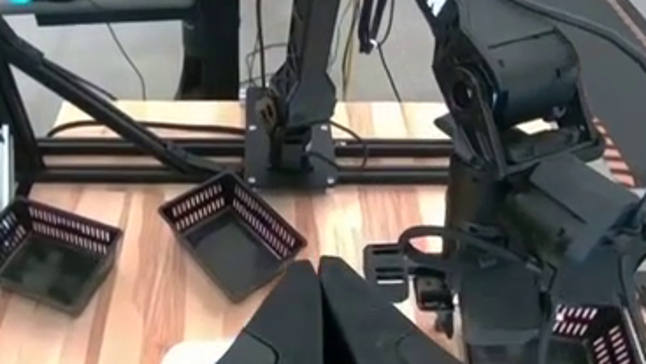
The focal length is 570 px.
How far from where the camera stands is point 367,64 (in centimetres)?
235.2

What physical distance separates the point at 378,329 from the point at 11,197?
2.414ft

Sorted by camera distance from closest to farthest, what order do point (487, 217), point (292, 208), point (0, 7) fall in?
point (487, 217)
point (292, 208)
point (0, 7)

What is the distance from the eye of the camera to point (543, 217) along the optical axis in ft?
1.20

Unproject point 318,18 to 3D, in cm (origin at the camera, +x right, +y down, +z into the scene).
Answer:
(-0.6, -17.0, 59.9)

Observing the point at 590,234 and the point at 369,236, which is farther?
the point at 369,236

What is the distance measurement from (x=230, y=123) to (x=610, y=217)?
0.63 m

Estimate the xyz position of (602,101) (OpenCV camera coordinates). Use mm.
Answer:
(1118, -326, 2445)

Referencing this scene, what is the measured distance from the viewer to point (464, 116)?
0.39 meters

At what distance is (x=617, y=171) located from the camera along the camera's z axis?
2153 millimetres

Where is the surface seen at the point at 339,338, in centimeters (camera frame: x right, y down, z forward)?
(0.2, 2.2, 8.2)

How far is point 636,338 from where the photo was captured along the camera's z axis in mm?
578

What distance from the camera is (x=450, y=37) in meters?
0.39

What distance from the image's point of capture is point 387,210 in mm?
786

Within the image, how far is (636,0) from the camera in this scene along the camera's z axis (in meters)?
3.07

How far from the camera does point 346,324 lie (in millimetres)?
80

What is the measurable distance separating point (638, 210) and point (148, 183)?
0.61 metres

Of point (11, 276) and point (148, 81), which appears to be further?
point (148, 81)

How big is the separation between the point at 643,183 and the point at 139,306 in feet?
6.47

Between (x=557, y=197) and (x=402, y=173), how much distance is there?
459mm

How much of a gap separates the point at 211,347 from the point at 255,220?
19.5 centimetres

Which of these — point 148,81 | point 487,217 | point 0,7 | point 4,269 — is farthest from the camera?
point 148,81

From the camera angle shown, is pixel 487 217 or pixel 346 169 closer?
pixel 487 217
